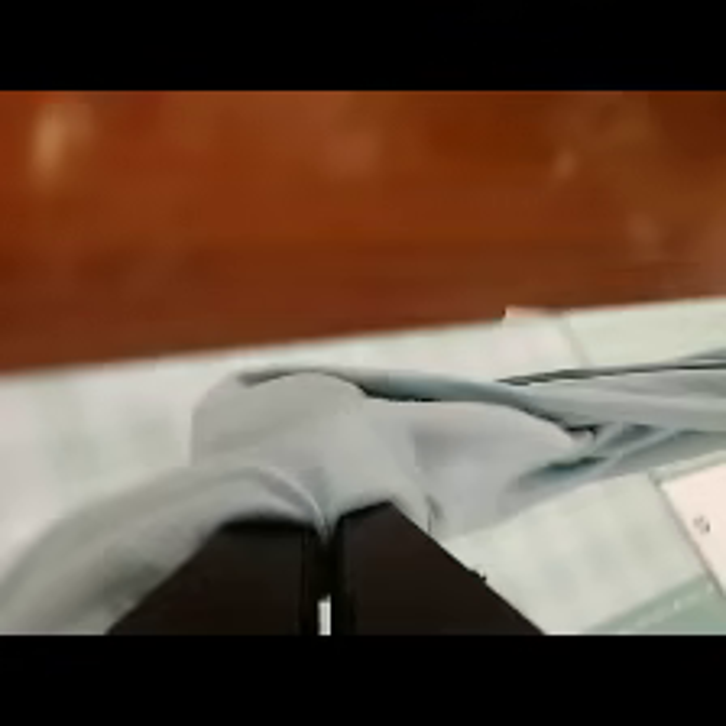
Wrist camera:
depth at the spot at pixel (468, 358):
933 mm.
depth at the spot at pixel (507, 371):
952 mm.
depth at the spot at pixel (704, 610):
873 mm.
